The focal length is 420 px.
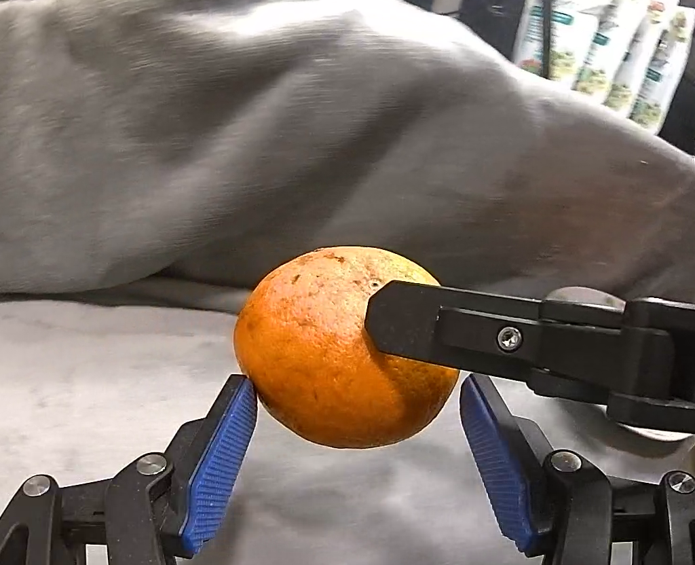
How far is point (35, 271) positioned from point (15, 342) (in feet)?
0.16

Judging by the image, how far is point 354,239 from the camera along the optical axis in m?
0.28

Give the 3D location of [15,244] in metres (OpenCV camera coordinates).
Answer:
(-0.209, -0.022, 0.201)

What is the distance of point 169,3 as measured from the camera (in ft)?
0.51

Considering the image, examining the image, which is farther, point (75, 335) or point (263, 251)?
point (263, 251)

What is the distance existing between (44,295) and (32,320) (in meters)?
0.02

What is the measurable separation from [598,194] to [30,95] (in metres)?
0.41

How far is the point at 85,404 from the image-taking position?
0.19 m

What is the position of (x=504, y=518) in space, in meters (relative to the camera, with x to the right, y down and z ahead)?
(0.033, 0.051, 0.074)

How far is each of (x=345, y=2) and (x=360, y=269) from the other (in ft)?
0.58

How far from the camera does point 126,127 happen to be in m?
0.19

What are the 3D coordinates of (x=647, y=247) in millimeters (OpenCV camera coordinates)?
(308, -34, 348)

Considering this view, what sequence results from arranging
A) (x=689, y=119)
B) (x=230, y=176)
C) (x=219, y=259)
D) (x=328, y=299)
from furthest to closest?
(x=689, y=119), (x=219, y=259), (x=230, y=176), (x=328, y=299)

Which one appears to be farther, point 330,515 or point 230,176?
point 230,176

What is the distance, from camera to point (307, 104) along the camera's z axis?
204 millimetres

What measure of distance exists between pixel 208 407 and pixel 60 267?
13.0 cm

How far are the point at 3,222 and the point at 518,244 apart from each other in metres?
0.37

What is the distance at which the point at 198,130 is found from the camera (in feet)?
0.66

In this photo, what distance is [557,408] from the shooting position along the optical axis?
26.4 cm

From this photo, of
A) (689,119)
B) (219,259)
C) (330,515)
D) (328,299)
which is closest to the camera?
(328,299)

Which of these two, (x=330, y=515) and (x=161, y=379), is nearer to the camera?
(x=330, y=515)

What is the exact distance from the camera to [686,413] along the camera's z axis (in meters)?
0.04

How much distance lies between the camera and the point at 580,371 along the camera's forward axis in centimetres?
6.3
